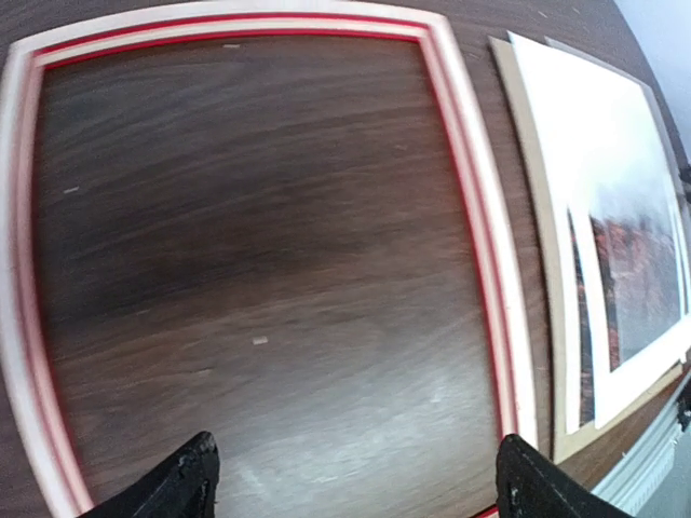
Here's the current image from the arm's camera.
Q1. how far away is the surface at (276, 421) from the surface at (273, 253)
[cm] Roughly is fine.
A1. Approx. 10 centimetres

Q2. Depth reading at the surface at (392, 495) (cm)? Roughly is fine.
A2. Approx. 22 centimetres

Q3. How far back from the lens is the surface at (152, 216) (cm)? Roughly is fine.
A3. Approx. 19 centimetres

Q4. Please tell me the depth of the surface at (276, 421) as seen from the camera. [cm] Roughly is fine.
A4. Approx. 20 centimetres

Q5. Which is the closer of the two, the surface at (314, 432) or the surface at (555, 195)?
A5. The surface at (314, 432)

Q6. Distance from the surface at (152, 216) to the surface at (444, 348) (cm)? Roughly is fine.
A6. Approx. 20 centimetres

